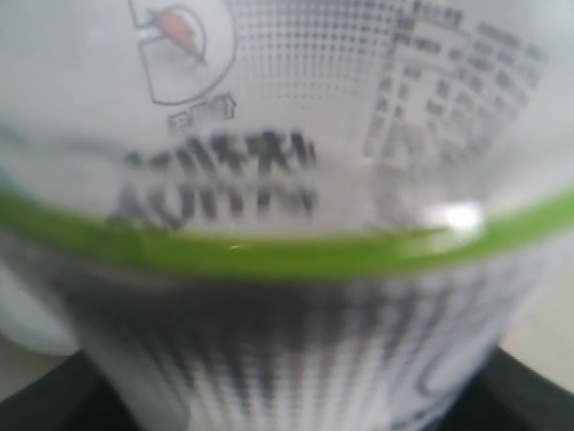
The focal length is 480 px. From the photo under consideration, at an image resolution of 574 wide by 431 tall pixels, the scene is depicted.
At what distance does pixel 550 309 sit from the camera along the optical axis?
23.8 cm

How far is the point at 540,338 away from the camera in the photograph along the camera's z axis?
8.87 inches

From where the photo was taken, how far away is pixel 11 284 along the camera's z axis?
0.611 ft

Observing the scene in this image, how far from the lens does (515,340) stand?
0.221 m

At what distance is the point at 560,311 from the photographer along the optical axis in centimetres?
23.9
